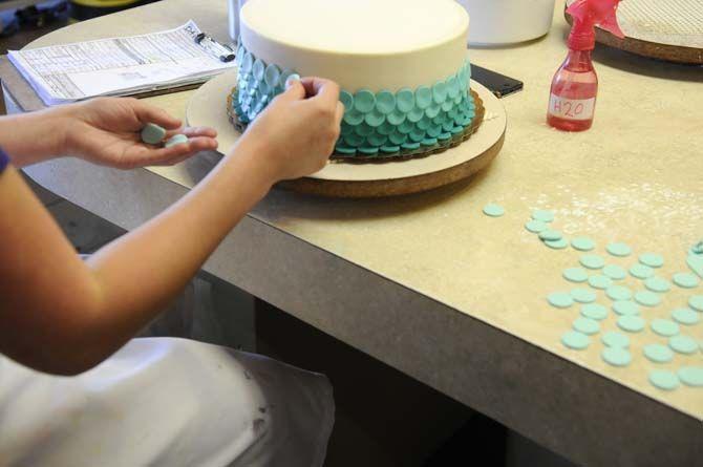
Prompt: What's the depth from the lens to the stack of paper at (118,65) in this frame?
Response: about 159.3 centimeters

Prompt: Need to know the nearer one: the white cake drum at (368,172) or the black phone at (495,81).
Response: the white cake drum

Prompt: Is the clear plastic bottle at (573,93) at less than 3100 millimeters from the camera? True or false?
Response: true

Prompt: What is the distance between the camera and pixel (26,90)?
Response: about 154.2 centimeters

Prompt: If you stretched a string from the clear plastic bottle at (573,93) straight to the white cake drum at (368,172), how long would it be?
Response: about 29.8 centimeters

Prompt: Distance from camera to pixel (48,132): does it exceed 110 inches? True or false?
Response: false

